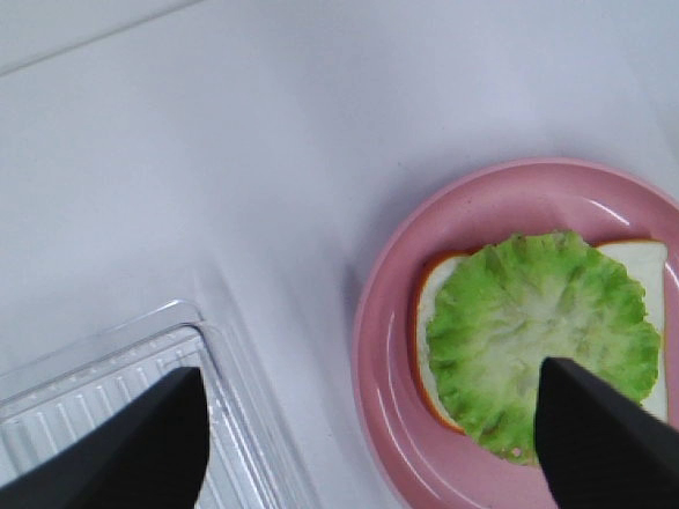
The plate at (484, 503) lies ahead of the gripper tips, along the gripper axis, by 13.5 cm.
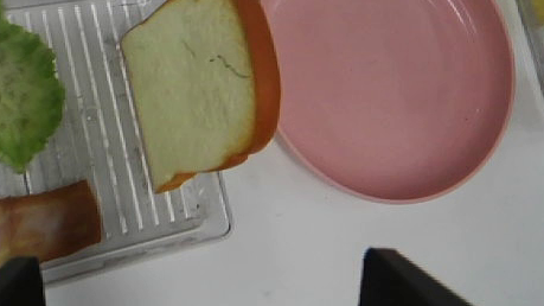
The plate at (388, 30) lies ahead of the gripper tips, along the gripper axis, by 35.4 cm.
